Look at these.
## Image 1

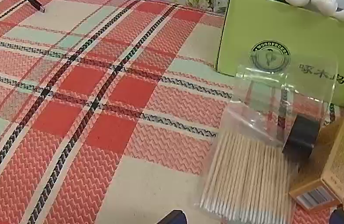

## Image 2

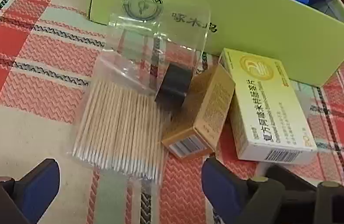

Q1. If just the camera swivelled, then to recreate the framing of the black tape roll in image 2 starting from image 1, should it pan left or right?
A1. right

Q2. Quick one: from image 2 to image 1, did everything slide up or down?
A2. down

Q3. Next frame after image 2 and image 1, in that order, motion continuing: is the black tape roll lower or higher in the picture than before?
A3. lower

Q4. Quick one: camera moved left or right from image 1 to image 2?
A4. right

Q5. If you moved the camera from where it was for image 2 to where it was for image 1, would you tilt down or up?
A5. up

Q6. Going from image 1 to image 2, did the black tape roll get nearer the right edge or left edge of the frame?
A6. left edge

